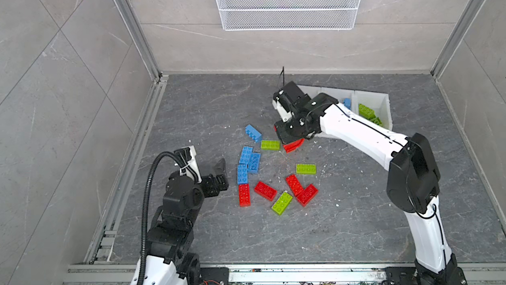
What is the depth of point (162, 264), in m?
0.54
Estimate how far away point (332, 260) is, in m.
0.79
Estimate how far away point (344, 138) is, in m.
0.63
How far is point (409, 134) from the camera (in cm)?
105.2
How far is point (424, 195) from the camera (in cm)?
54.3
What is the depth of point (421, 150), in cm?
53.6
